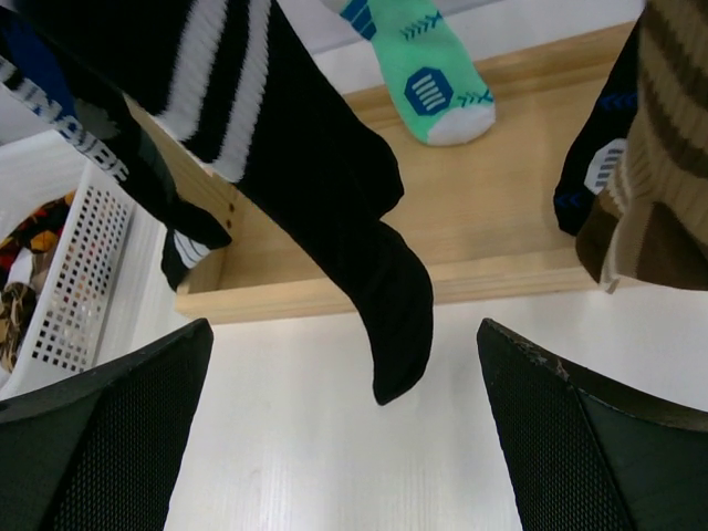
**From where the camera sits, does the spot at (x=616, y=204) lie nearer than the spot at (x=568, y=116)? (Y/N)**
Y

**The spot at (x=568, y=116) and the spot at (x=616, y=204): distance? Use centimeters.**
20 centimetres

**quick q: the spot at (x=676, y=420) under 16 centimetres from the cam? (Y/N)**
Y

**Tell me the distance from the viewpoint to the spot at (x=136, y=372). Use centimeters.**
10 centimetres

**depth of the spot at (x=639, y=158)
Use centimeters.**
19 centimetres

